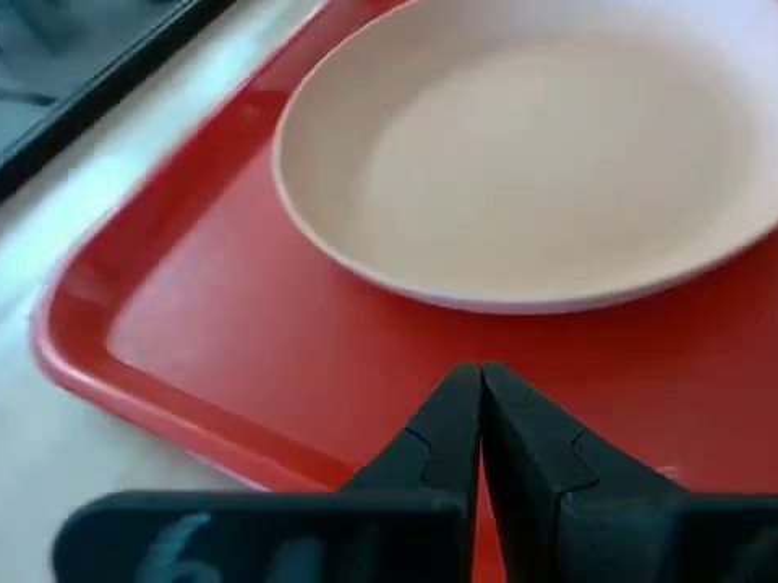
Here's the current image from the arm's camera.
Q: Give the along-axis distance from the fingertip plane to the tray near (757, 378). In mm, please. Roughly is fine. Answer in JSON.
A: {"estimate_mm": 58}
